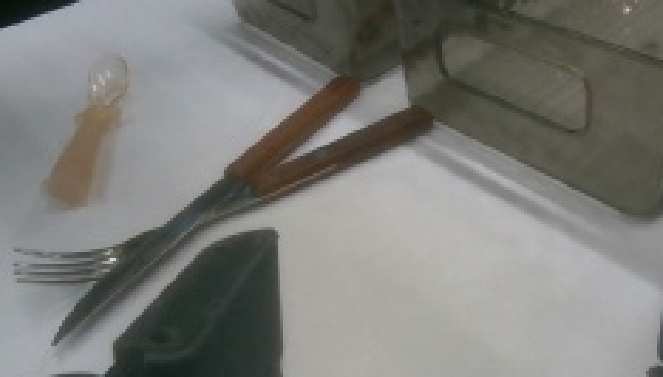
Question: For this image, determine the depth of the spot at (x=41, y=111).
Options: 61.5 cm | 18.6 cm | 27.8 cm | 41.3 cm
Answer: 41.3 cm

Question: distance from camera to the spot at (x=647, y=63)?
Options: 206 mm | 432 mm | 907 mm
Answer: 206 mm

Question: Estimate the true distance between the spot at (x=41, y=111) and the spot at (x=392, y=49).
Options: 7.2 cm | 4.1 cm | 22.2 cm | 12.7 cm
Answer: 22.2 cm

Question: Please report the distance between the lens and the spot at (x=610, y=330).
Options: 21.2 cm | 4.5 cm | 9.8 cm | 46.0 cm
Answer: 21.2 cm

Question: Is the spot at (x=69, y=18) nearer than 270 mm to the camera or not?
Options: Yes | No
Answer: No

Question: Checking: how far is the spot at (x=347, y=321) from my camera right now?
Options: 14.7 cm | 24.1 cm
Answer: 24.1 cm

